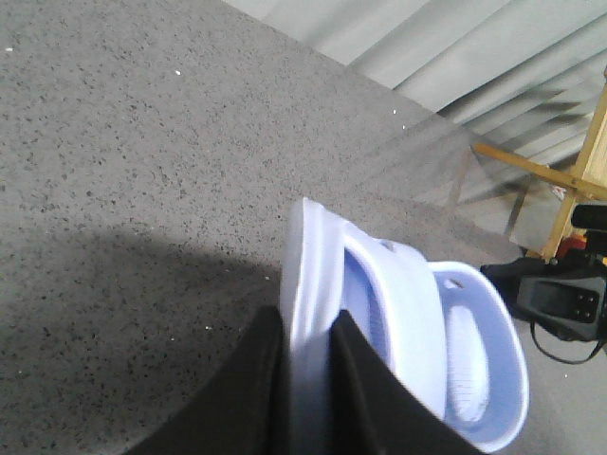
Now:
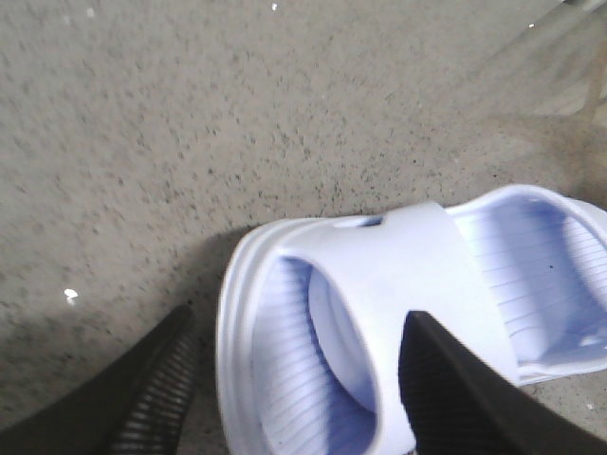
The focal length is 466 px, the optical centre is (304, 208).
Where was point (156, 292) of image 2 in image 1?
[15, 285]
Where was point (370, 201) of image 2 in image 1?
[232, 242]
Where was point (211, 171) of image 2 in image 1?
[90, 192]
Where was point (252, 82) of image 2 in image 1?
[145, 127]
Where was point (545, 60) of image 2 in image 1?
[412, 155]
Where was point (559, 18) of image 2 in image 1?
[431, 124]
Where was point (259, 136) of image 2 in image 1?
[141, 172]
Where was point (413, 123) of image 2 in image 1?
[285, 185]
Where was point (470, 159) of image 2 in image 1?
hidden
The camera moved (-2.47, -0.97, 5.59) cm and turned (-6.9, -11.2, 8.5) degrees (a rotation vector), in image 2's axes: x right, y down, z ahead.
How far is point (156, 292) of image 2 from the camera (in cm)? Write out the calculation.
Same point in image 1: (15, 285)
Lens distortion: small
Without the rotation = (15, 285) rotated by (6.9, 11.2, -8.5) degrees = (141, 255)
Disparity in y = 255 - 292 = -37 px
Pixels from centre = 255 - 208 = 47 px
Depth = (focal length * move down - pixels from centre * move ahead) / disparity = (466 * (-0.97) - 47 * 5.59) / (-37) = (-452.02 - 262.73) / (-37) = -714.75 / (-37) = 19.3 cm
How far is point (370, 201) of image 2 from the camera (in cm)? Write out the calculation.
Same point in image 1: (232, 242)
Lens distortion: small
Without the rotation = (232, 242) rotated by (6.9, 11.2, -8.5) degrees = (325, 189)
Disparity in x = 325 - 370 = -45 px
Pixels from centre = 325 - 304 = 21 px
Depth = (focal length * move right - pixels from centre * move ahead) / disparity = (466 * (-2.47) - 21 * 5.59) / (-45) = (-1151.02 - 117.39) / (-45) = -1268.41 / (-45) = 28.2 cm
